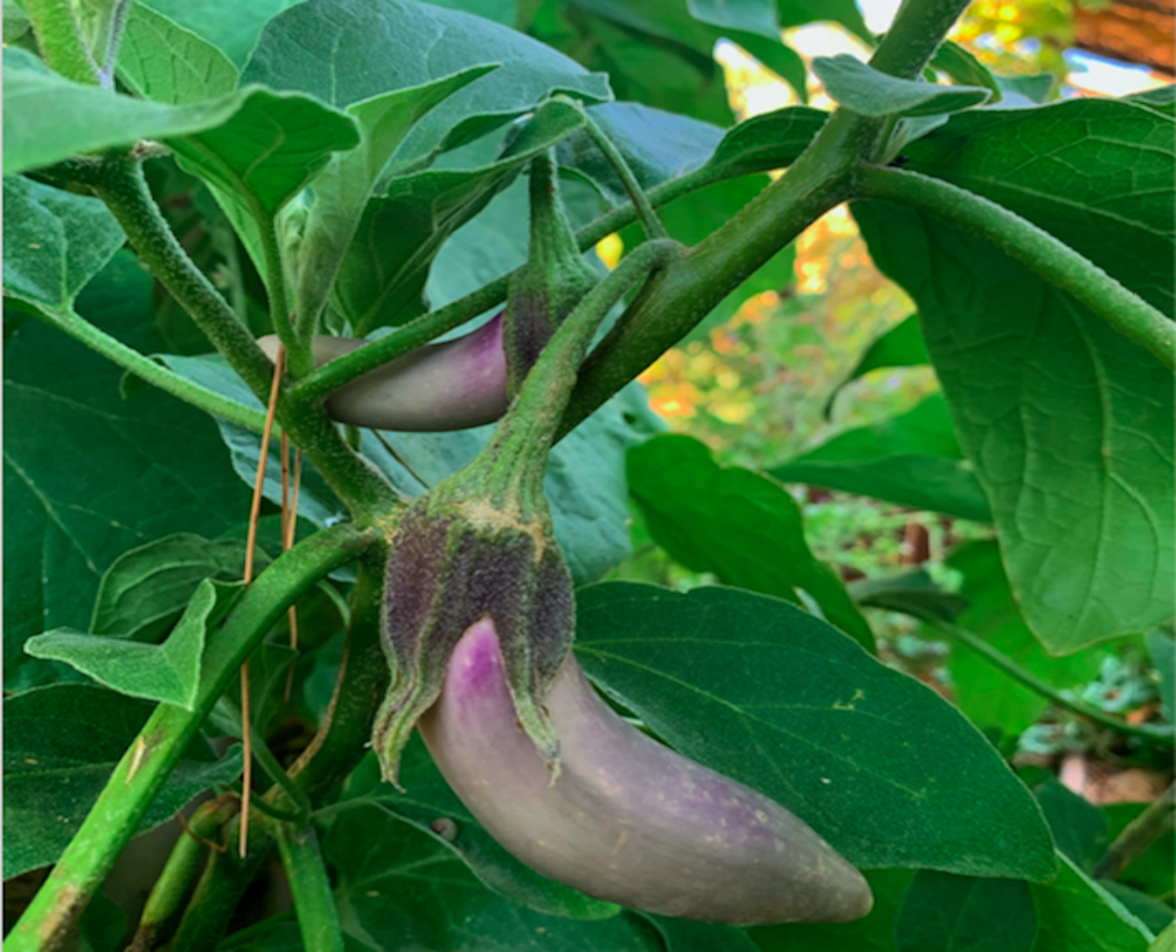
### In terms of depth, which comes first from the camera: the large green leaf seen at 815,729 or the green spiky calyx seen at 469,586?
The green spiky calyx.

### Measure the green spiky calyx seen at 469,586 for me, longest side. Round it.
~7 cm.

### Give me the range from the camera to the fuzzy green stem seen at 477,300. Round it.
~35 cm.

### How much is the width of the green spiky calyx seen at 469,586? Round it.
~4 cm.

